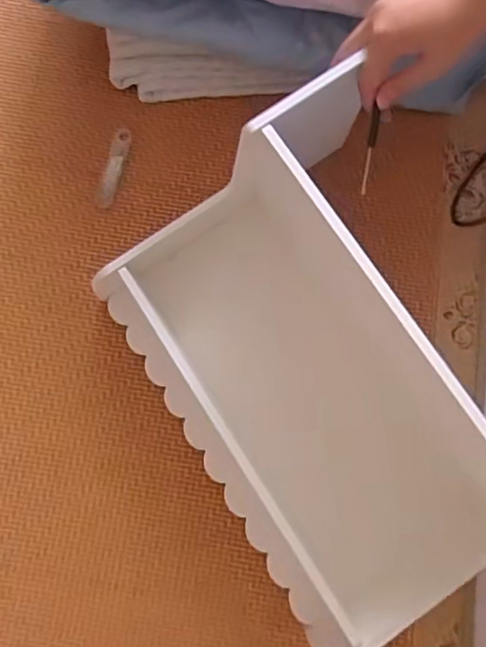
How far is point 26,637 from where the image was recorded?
0.568 m

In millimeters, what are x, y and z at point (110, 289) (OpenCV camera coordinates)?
(-131, -37, 551)

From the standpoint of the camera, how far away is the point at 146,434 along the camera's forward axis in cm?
57.4

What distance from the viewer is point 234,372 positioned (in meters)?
0.544

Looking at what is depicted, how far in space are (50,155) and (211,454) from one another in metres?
0.345

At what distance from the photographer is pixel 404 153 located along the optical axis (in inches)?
22.74

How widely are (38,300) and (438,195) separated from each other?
16.84 inches

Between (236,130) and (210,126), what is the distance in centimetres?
2.8

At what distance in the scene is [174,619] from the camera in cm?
57.2

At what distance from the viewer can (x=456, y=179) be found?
22.80 inches

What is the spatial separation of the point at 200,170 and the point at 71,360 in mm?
236

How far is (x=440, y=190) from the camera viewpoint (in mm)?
581

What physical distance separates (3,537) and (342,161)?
498 mm

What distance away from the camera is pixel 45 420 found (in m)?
0.573

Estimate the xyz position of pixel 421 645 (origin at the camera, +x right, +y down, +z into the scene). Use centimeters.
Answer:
(15.8, 27.9, 56.7)

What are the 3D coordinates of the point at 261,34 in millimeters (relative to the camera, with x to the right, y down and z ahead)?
(17, -269, 483)

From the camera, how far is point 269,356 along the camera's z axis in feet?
1.772

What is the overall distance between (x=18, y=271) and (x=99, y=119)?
0.182 metres
